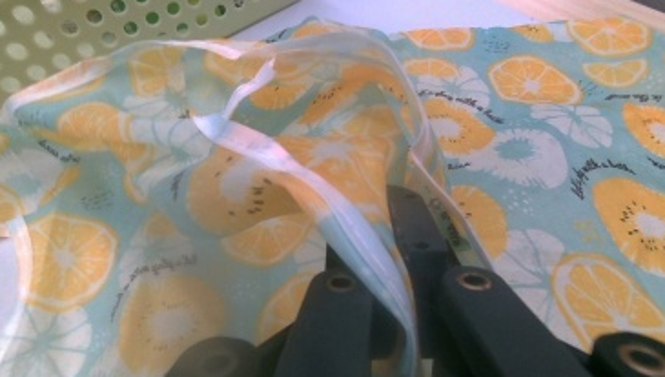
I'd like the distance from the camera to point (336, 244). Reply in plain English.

Close to 0.082 metres.

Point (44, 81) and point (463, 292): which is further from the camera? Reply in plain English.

Point (44, 81), by depth.

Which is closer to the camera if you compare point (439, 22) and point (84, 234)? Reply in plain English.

point (84, 234)

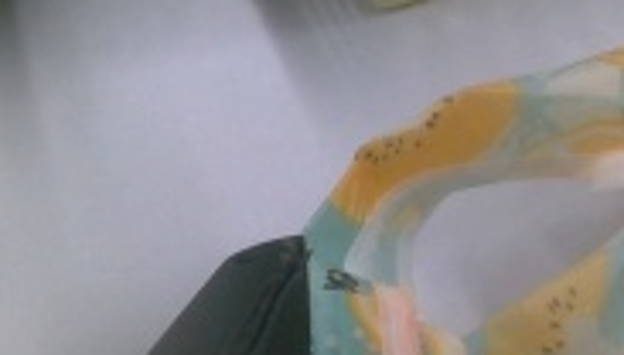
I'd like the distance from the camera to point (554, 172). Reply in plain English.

Close to 0.148 metres.

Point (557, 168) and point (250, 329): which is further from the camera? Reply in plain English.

Point (557, 168), by depth.

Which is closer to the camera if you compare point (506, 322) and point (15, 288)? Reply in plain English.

point (506, 322)

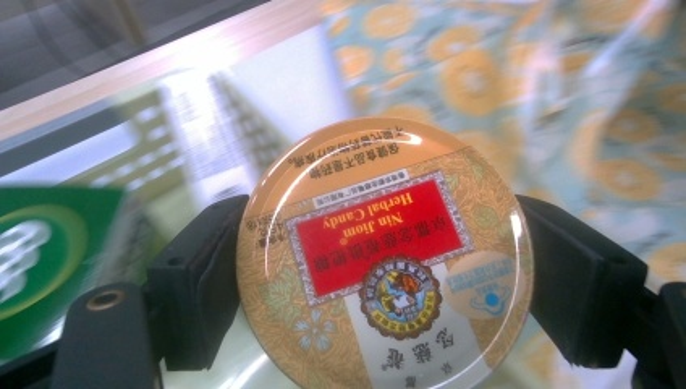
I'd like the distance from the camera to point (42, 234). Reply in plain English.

Close to 0.161 metres.

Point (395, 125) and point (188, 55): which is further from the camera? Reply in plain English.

Point (188, 55), by depth.

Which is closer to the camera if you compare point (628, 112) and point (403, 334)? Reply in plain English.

point (403, 334)

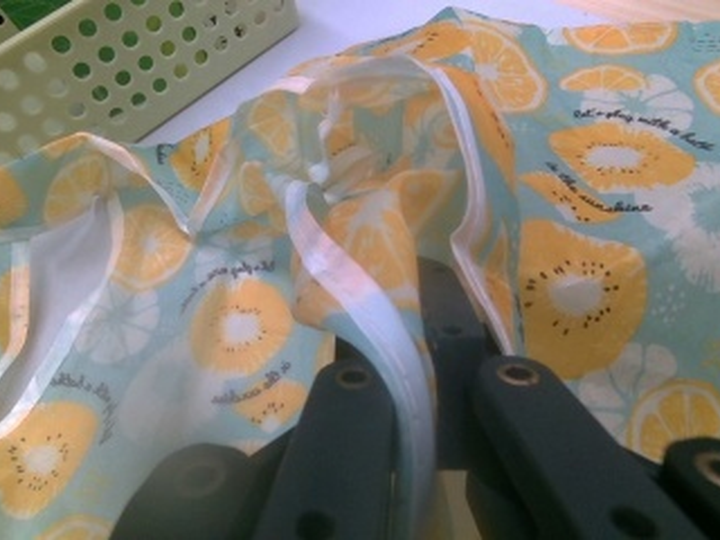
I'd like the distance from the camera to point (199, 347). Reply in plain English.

Close to 0.208 metres.

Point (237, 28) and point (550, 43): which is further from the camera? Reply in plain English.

Point (237, 28), by depth.

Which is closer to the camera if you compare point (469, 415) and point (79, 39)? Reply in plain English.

point (469, 415)

